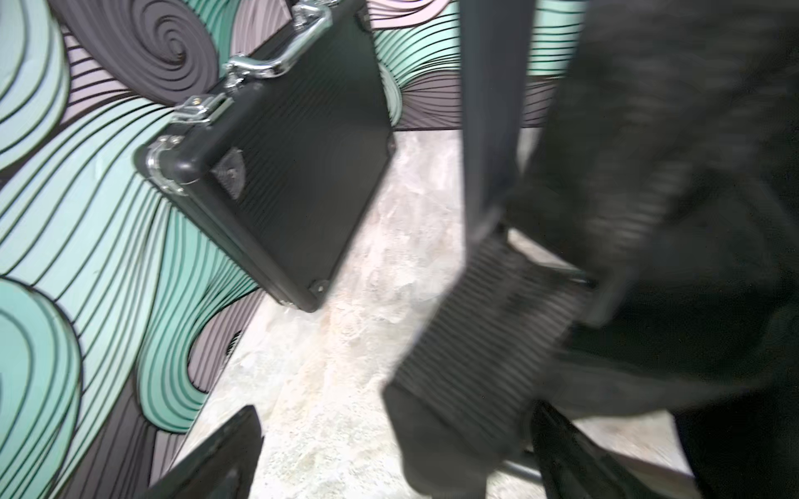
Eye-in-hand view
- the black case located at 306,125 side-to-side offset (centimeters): left by 8
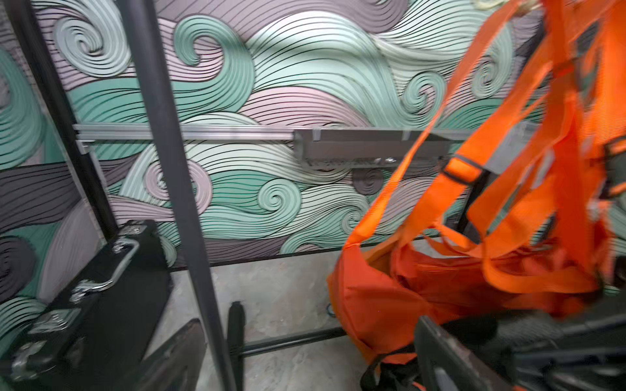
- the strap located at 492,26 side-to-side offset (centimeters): right by 18
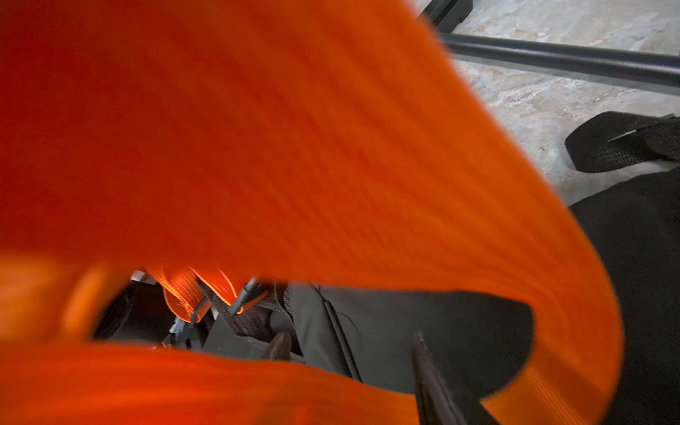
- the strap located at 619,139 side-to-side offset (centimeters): right by 22
